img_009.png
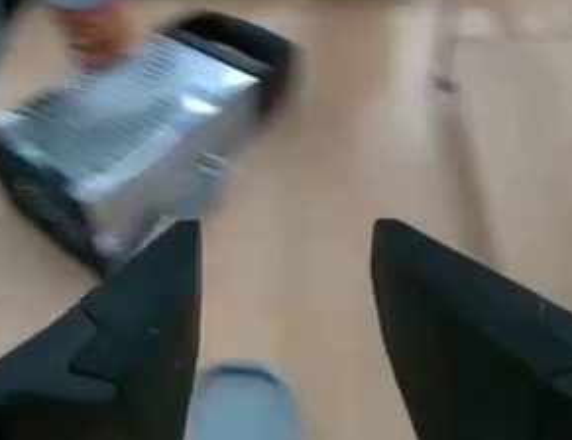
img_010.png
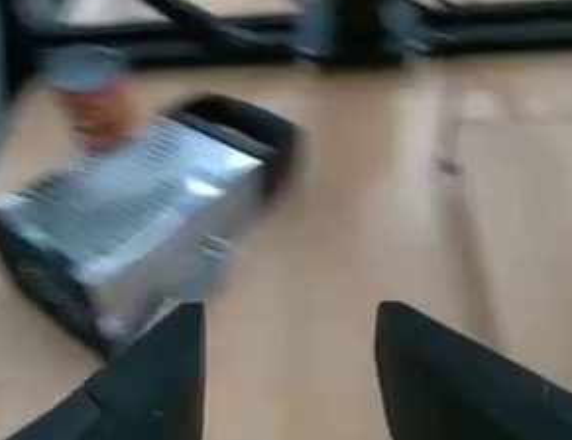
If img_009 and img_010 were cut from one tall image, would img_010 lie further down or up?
up
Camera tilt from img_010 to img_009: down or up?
down
